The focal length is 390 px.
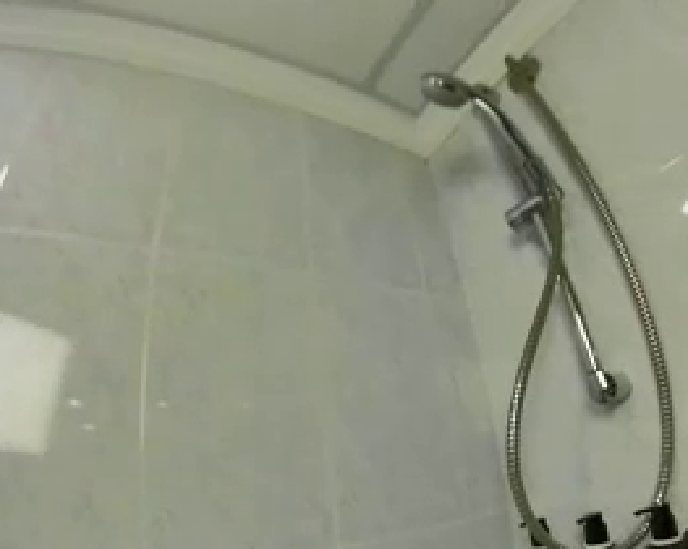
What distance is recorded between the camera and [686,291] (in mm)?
406

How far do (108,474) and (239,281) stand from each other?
29.9 centimetres

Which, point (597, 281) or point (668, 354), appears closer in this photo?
point (668, 354)

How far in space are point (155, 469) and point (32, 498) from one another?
13.4 cm

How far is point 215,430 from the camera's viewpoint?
42.7cm

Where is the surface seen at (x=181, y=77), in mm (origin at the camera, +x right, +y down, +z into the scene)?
(-304, -382, 719)

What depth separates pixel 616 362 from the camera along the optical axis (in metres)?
0.470

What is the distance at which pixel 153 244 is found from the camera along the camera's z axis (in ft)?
1.702

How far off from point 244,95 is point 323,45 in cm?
18.1

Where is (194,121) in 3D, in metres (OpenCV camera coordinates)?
(-0.256, -0.271, 0.673)

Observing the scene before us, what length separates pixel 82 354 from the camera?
1.322ft

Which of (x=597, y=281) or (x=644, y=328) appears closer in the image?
(x=644, y=328)

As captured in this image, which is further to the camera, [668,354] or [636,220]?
[636,220]

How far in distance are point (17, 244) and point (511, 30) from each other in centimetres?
90.5

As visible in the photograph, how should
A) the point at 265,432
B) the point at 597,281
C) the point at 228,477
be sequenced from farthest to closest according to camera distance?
the point at 597,281 → the point at 265,432 → the point at 228,477

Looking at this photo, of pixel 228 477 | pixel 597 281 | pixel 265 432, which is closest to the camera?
pixel 228 477

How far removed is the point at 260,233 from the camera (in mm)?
611

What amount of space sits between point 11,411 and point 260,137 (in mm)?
583

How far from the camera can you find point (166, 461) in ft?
1.255

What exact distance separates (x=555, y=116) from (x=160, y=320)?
714 millimetres

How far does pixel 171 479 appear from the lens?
37.4 cm

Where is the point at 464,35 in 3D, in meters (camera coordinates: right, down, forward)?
(0.234, -0.499, 0.760)

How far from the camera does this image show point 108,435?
371mm
